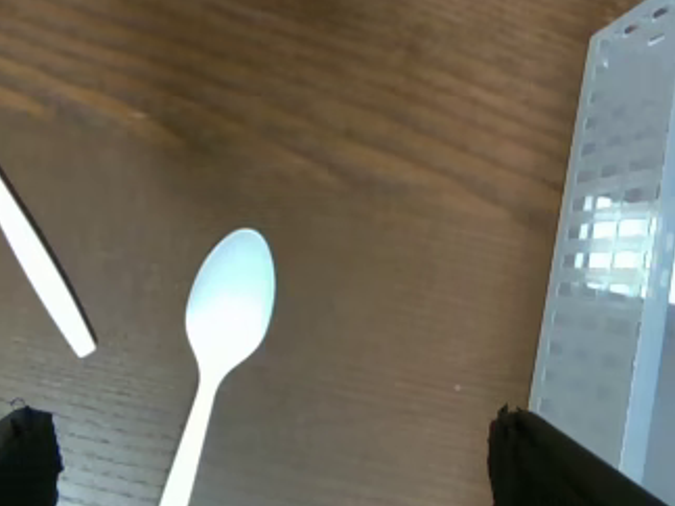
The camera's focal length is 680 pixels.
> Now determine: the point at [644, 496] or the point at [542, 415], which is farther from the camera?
the point at [542, 415]
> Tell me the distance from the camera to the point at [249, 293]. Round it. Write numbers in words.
thirty centimetres
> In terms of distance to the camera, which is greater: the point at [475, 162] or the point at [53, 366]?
the point at [475, 162]
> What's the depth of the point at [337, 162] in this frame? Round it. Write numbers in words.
thirty-two centimetres
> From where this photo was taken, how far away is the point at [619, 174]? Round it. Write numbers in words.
thirty centimetres
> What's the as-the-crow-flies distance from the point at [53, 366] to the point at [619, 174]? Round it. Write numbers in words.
twenty-six centimetres
